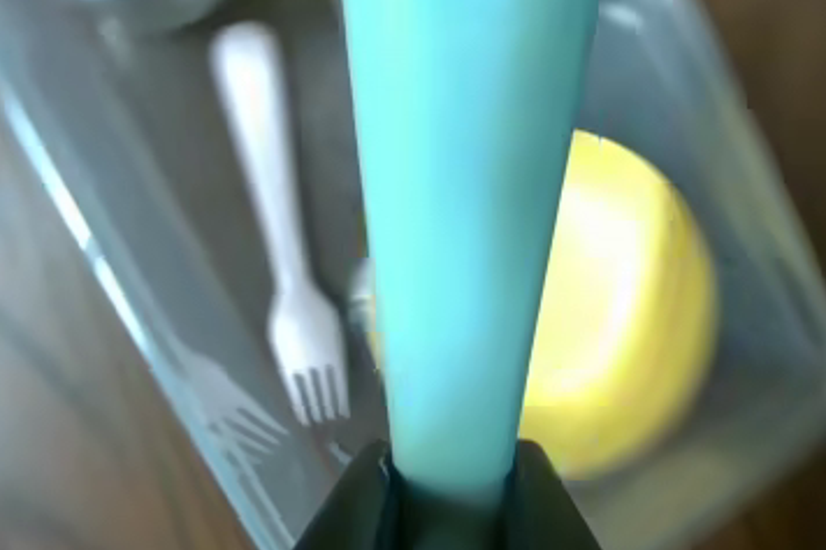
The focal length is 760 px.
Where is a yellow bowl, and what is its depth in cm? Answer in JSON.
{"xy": [627, 314], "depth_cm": 25.7}
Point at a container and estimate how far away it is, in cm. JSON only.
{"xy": [107, 100], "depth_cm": 29.4}
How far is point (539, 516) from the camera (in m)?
0.072
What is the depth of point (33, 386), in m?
0.289
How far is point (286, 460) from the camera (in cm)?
30.4
